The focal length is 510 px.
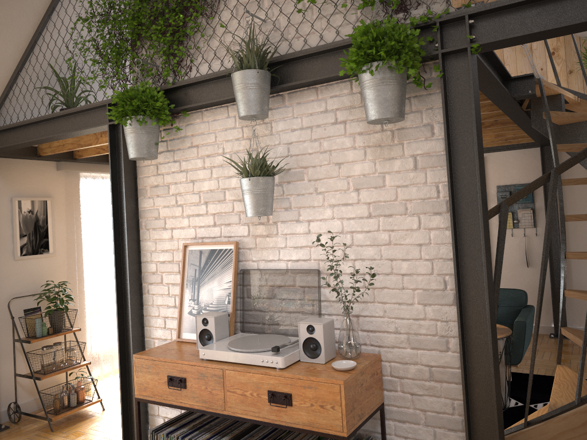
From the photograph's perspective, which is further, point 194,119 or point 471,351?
point 194,119

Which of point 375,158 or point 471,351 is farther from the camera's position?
point 375,158

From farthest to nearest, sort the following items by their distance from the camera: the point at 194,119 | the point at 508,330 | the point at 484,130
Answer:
the point at 484,130 → the point at 508,330 → the point at 194,119

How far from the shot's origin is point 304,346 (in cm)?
243

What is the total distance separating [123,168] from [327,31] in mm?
1601

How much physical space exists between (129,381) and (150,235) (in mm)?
991

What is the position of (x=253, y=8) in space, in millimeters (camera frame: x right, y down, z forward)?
(-228, -1090, 2911)

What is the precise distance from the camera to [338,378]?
215 centimetres

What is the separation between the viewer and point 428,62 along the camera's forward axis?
2.40 m

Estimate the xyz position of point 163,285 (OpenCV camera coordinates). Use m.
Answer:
(-0.84, 0.56, 3.28)

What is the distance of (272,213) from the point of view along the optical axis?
2.66 metres

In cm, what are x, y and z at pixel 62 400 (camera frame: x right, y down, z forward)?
(-202, 177, 444)

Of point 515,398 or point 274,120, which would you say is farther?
point 515,398

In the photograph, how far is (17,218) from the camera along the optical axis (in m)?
4.71

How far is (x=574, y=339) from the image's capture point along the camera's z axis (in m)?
2.90

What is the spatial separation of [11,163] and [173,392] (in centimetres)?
319

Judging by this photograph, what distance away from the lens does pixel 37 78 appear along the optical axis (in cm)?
394

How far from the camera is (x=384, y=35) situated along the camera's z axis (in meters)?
2.25

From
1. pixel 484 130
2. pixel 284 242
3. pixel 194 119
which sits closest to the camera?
pixel 284 242

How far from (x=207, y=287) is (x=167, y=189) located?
713 millimetres

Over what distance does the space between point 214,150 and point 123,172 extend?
2.31 ft

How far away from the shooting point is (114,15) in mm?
3411

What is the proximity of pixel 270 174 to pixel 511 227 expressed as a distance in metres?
4.93
